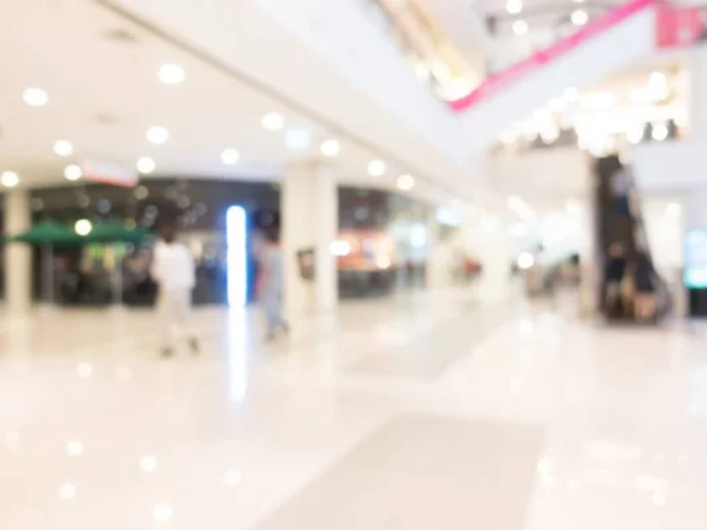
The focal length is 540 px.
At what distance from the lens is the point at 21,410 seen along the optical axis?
4.46 metres

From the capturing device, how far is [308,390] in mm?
5085

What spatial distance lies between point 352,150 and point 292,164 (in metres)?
2.33

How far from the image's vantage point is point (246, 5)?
415 cm

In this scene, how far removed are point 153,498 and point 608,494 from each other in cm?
237

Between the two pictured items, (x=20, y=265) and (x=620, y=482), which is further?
(x=20, y=265)

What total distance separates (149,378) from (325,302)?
7.68 meters

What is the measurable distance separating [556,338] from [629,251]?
9.40 feet

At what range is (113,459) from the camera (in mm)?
3371

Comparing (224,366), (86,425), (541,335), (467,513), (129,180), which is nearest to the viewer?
(467,513)

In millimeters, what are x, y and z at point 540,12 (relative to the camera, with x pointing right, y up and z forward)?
(5685, 7681, 16481)

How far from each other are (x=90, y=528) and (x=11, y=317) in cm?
1184

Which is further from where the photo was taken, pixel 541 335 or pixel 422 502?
pixel 541 335

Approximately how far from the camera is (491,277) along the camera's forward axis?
23651mm

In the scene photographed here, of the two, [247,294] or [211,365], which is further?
[247,294]

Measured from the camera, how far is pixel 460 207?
23.6 meters

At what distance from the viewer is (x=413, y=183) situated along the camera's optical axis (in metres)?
16.0

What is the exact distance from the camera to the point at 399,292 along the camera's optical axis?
19.0 m

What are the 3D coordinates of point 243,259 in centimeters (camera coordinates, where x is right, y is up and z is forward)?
(-312, 17, 1543)

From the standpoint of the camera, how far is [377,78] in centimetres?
695

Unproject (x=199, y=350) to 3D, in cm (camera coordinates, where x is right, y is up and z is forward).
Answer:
(-206, -115, 730)

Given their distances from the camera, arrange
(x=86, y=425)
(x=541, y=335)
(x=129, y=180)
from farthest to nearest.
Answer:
1. (x=129, y=180)
2. (x=541, y=335)
3. (x=86, y=425)

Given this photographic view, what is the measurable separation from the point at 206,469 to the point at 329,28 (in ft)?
14.3
